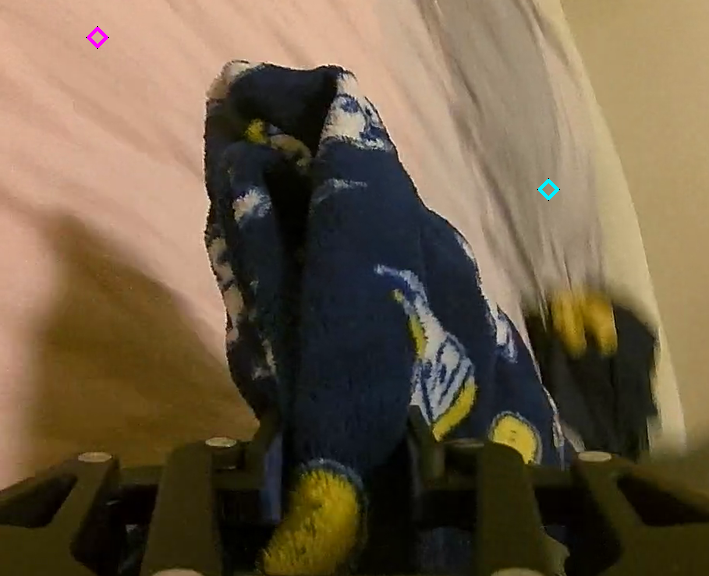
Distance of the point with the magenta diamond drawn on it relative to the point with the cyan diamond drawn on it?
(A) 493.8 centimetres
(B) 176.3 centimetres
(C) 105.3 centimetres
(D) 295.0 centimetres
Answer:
C
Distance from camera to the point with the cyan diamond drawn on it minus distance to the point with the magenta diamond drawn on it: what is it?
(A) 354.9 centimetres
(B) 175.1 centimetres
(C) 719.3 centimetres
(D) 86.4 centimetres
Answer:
D
